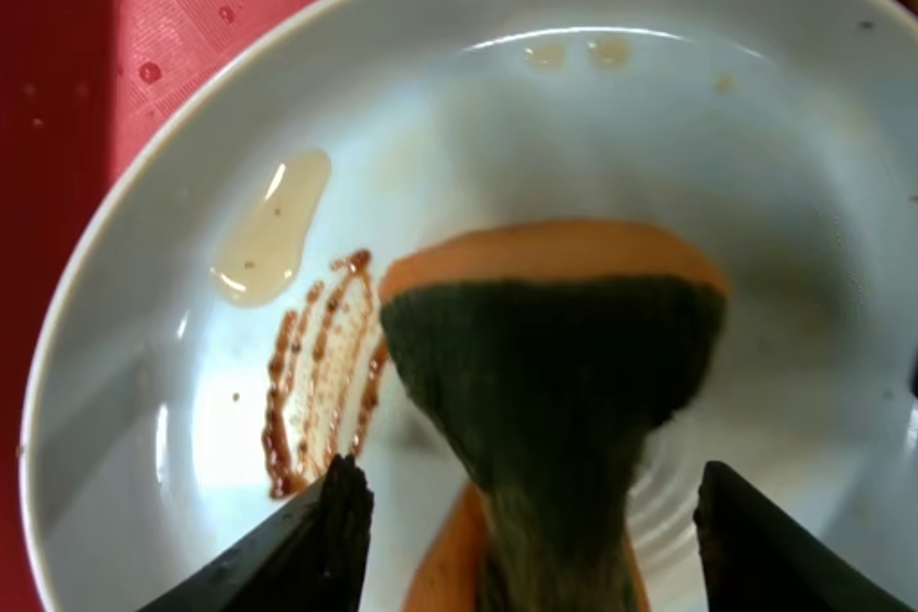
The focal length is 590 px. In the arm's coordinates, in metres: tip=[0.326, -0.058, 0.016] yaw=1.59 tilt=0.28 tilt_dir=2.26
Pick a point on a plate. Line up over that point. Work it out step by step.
Plate: at (726, 101)
Where the gripper would land: (528, 496)
Gap right in the picture: about 0.041 m
Gap up in the picture: about 0.063 m
Picture right, in the arm's axes = (cos(yaw), sin(yaw)) = (cos(1.59), sin(1.59)) = (-0.019, 1.000)
Picture up, in the arm's axes = (-sin(yaw), cos(yaw)) = (-1.000, -0.019)
Move = gap right * picture right + gap up * picture up = 0.041 * (-0.019, 1.000) + 0.063 * (-1.000, -0.019) = (-0.064, 0.040) m
Target = tip + move = (0.326, -0.058) + (-0.064, 0.040) = (0.262, -0.018) m
Distance to move = sqrt((-0.064)^2 + 0.040^2) = 0.075 m
Already lined up (within 0.02 m)? 0.075 >= 0.02, so no
